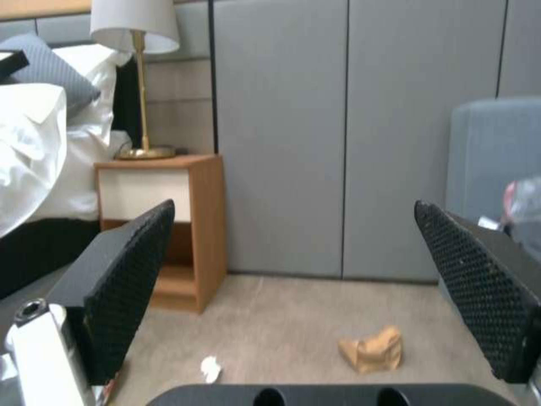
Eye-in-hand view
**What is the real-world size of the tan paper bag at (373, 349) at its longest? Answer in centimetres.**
Roughly 17.1 centimetres at its longest.

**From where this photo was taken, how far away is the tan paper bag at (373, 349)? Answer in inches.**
The camera is 30.3 inches from the tan paper bag at (373, 349).

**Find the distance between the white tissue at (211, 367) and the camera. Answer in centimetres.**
I'd estimate 76.7 centimetres.

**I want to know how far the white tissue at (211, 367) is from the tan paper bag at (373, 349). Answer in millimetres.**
Straight line: 459 millimetres.

